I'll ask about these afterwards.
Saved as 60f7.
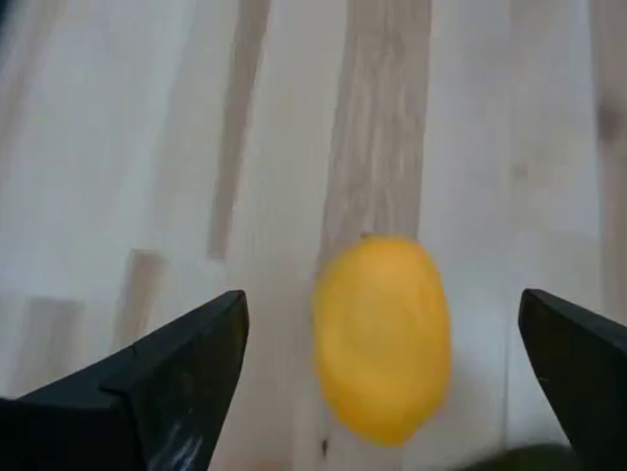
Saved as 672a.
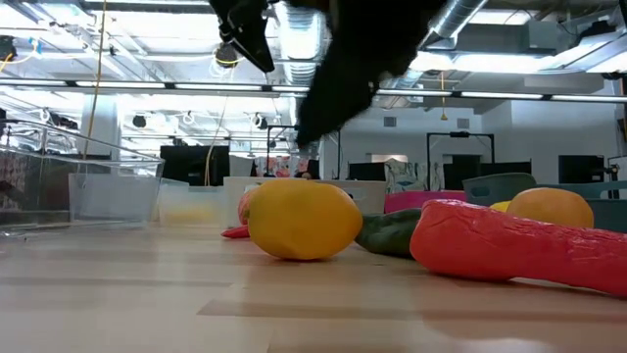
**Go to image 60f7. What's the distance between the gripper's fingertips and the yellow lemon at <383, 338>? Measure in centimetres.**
3.5 centimeters

